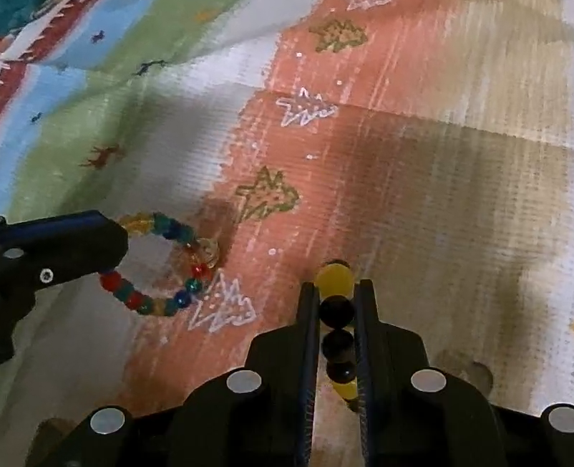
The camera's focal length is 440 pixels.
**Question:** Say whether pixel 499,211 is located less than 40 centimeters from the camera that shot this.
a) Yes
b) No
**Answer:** a)

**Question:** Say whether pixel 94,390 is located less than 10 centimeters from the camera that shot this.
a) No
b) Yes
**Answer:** a)

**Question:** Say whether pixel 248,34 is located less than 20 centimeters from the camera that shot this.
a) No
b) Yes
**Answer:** a)

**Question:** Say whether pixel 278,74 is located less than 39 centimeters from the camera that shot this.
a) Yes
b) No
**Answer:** a)

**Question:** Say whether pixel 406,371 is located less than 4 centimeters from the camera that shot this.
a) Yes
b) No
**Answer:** b)

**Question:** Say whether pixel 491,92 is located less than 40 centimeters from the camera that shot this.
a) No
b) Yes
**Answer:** b)

